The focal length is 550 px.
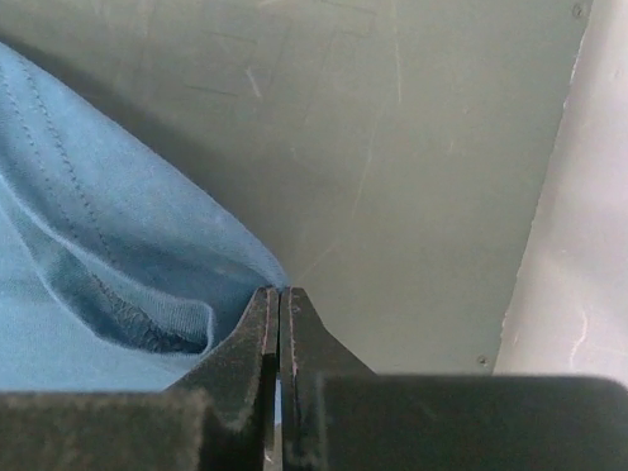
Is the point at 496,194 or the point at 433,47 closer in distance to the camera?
the point at 433,47

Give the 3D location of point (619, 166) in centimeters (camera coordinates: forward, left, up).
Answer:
(23.5, -12.8, 2.9)

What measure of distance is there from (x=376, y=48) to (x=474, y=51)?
4.4cm

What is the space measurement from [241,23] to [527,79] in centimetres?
12.5

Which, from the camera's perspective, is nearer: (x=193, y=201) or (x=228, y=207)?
(x=193, y=201)

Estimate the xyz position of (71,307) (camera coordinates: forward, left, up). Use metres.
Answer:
(0.184, 0.083, -0.025)

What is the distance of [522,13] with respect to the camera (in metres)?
0.230

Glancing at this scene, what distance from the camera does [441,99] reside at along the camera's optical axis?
0.227m

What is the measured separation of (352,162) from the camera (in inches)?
8.76

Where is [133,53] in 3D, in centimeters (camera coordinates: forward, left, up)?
(19.0, 6.4, 6.4)

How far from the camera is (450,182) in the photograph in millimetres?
237

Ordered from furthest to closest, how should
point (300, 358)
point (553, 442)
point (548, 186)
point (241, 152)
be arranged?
point (548, 186)
point (241, 152)
point (300, 358)
point (553, 442)

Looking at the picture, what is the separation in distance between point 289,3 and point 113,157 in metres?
0.085

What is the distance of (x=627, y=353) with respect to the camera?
223 mm

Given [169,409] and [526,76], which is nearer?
[169,409]

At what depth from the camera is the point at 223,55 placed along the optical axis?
0.650 ft

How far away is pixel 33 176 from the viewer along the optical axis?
17.6cm

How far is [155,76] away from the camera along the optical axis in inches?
7.63

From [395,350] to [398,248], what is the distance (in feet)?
0.157

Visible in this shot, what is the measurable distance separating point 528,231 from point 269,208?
0.405 feet

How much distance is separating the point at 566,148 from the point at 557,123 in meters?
0.014

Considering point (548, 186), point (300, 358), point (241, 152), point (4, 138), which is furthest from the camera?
point (548, 186)

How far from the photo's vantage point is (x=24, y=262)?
0.184 meters
